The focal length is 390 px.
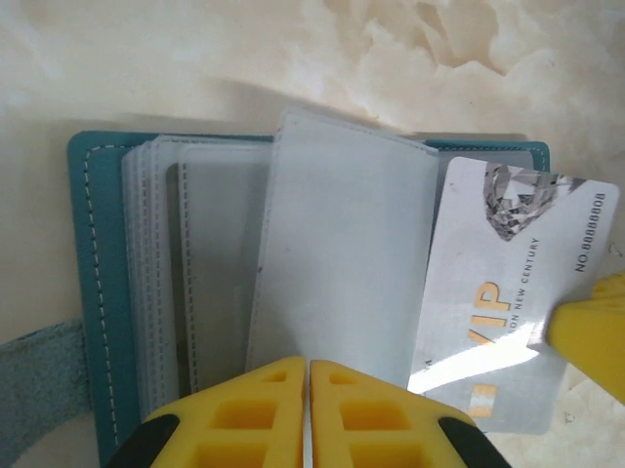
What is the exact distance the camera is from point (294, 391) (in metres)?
0.073

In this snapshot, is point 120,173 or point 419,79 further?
point 419,79

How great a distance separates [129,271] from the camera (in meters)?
0.084

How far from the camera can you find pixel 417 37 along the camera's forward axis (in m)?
0.127

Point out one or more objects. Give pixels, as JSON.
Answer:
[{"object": "clear sleeve", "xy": [342, 253]}]

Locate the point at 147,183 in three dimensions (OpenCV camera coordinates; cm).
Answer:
(-3.4, -1.2, 8.2)

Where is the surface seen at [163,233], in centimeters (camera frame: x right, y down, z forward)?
(-3.1, -0.1, 8.4)

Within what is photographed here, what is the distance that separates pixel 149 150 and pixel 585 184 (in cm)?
12.2

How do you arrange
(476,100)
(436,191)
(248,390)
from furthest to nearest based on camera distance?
1. (476,100)
2. (436,191)
3. (248,390)

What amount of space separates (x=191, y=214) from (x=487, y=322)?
95 mm

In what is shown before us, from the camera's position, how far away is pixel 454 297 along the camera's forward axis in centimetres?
11.7

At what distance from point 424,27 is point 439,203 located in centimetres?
6.2

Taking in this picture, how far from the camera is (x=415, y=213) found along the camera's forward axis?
0.111 meters

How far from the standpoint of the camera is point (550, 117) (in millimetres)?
158

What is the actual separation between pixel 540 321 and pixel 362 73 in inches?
3.82

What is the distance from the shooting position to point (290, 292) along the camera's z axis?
0.310 feet

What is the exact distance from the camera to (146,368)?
0.280ft

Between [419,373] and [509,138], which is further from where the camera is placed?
[509,138]
